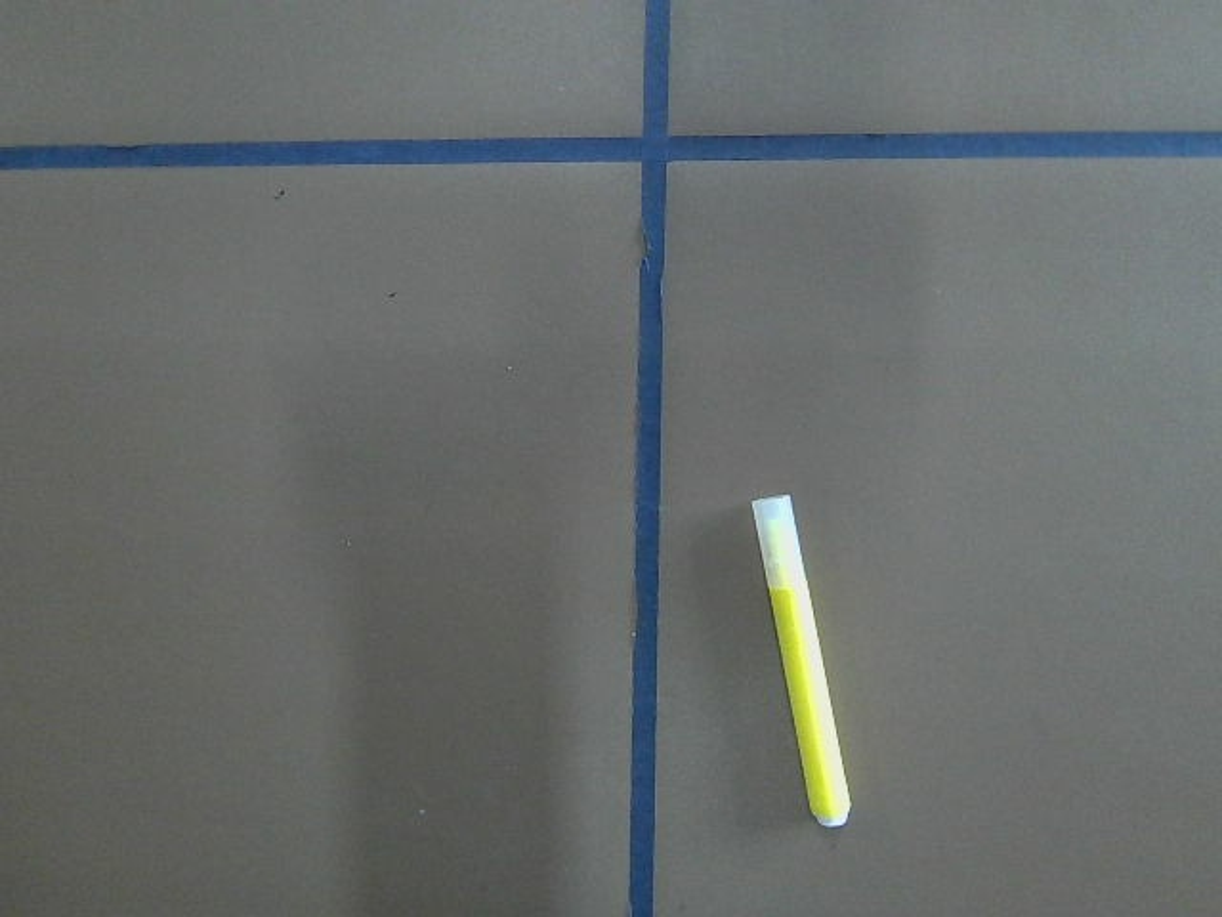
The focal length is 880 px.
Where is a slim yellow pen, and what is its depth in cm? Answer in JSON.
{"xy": [774, 511], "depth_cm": 35.5}
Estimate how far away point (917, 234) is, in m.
0.356
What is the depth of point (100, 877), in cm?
38.1
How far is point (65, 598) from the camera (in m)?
0.382
